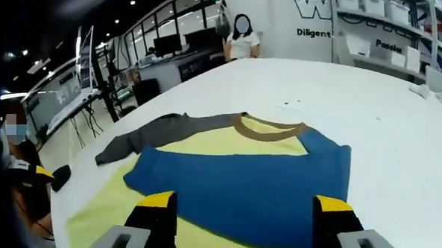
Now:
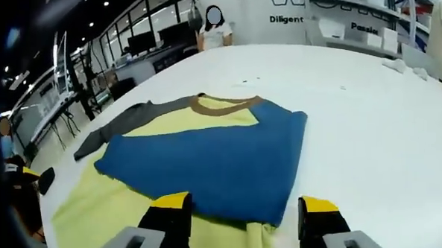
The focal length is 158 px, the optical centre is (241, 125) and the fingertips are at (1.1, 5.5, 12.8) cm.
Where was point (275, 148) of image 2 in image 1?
[325, 183]
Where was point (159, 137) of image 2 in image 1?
[199, 157]
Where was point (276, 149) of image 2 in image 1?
[326, 183]
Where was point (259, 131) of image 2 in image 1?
[308, 163]
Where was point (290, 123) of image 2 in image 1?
[338, 157]
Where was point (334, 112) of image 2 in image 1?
[372, 146]
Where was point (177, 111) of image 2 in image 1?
[220, 129]
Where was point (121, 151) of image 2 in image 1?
[154, 166]
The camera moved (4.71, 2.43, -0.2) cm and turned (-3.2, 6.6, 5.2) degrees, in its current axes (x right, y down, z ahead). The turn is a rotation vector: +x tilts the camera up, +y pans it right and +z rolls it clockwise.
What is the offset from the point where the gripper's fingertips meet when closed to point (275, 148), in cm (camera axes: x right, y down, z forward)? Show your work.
Match in image 1: (325, 183)
Lens distortion: too large to triangulate
Depth ~ 17.5 cm
Right of the camera ~ 3.8 cm
Down from the camera ~ 2.7 cm
Offset = (right, down, depth) - fingertips = (3.8, 2.7, 17.5) - (1.1, 5.5, 12.8) = (2.7, -2.8, 4.7) cm
Between the fingers? no
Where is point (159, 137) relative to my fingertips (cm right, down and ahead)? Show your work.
Match in image 1: (199, 157)
Lens distortion: too large to triangulate
Depth ~ 22.1 cm
Right of the camera ~ -12.9 cm
Down from the camera ~ 1.9 cm
Offset = (right, down, depth) - fingertips = (-12.9, 1.9, 22.1) - (1.1, 5.5, 12.8) = (-14.0, -3.6, 9.3) cm
Between the fingers? no
